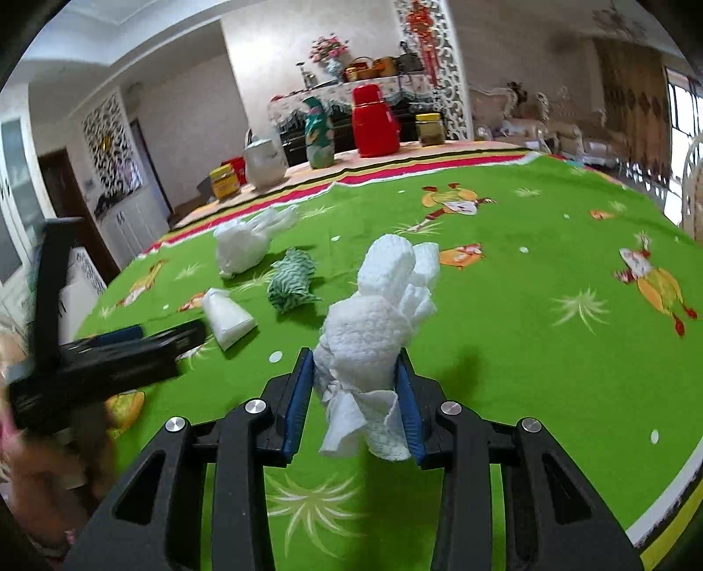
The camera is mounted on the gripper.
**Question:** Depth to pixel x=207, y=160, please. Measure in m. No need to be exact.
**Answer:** 3.21

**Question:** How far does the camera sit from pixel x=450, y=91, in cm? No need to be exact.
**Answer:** 183

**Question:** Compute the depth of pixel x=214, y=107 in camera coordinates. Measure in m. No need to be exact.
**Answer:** 2.78

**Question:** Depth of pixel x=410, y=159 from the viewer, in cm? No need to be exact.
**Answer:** 65

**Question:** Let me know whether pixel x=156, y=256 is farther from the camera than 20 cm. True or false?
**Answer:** True.

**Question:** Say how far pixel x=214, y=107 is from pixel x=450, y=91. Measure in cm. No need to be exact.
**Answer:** 307

